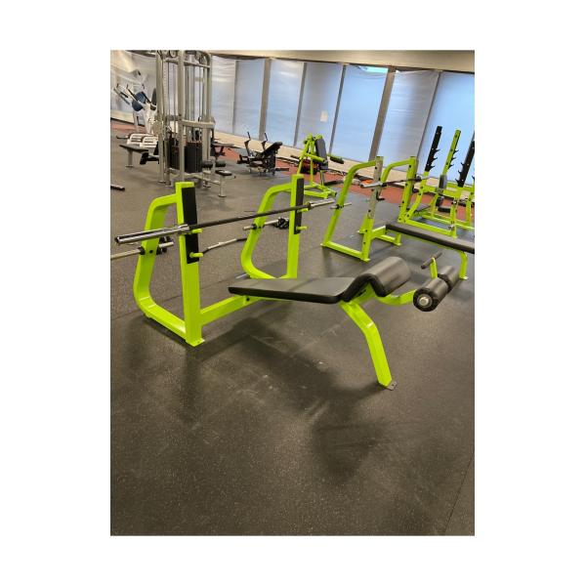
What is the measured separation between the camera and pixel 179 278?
2.77 metres

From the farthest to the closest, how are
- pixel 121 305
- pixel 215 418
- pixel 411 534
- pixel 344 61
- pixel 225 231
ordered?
pixel 344 61 → pixel 225 231 → pixel 121 305 → pixel 215 418 → pixel 411 534

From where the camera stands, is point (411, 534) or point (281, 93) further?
point (281, 93)

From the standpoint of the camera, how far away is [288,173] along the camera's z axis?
25.1 ft

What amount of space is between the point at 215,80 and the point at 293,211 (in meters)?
9.26

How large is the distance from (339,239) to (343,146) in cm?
490

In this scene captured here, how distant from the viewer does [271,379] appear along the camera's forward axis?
1855 millimetres

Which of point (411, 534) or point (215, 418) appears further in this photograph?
point (215, 418)

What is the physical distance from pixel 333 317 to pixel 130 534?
1.67 m

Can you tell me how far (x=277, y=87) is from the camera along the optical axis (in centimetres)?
859

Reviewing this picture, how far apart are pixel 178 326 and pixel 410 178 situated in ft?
10.4

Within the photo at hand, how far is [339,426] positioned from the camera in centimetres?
164

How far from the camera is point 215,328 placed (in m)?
2.21

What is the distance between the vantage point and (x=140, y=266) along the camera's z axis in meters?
2.13

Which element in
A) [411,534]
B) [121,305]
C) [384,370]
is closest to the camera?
[411,534]

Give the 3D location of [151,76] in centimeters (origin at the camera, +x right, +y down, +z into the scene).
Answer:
(-424, -650, 1082)

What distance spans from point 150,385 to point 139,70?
11.6 meters

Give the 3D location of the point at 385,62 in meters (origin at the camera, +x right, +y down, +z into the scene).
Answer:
(1.80, -4.51, 7.03)

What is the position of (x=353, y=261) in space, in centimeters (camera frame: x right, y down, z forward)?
(59, -31, 353)

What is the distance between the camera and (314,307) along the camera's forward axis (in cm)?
261

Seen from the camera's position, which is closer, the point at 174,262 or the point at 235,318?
the point at 235,318

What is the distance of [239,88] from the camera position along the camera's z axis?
9398 mm

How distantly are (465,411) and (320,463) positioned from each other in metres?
0.84
